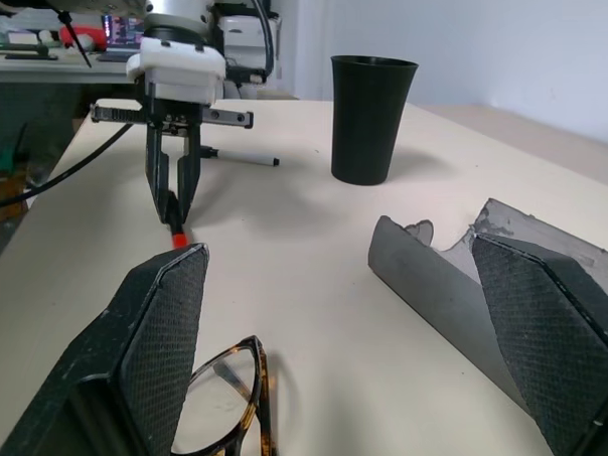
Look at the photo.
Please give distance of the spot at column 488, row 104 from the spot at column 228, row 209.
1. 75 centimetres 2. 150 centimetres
1
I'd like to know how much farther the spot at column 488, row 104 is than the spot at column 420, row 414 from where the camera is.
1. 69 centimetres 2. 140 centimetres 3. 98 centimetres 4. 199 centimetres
1
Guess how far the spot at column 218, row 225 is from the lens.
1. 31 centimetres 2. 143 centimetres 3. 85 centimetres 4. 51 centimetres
1
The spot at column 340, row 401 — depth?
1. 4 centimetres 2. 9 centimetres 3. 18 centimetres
3
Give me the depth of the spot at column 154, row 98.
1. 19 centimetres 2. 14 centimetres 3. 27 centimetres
3
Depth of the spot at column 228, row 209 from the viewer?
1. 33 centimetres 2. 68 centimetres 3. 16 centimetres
1
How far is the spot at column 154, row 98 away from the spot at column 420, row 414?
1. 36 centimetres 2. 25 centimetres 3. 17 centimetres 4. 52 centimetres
2
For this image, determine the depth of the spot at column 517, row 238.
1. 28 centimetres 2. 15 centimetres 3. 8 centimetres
1
